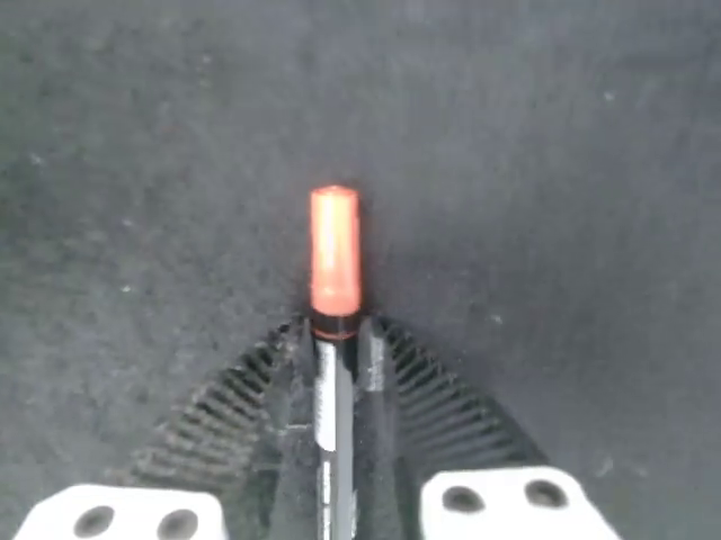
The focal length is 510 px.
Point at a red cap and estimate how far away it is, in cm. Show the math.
Position in the image: (336, 249)
Opposite edges: (336, 185), (336, 316)
Apparent size = 316 - 185 = 131 px
Actual size ~ 2.7 cm
Distance from the camera = focal length * actual size / apparent size = 510 * 2.7 / 131 = 10.5 cm
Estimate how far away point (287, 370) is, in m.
0.102
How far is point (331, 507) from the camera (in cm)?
11.7
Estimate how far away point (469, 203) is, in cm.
11.0
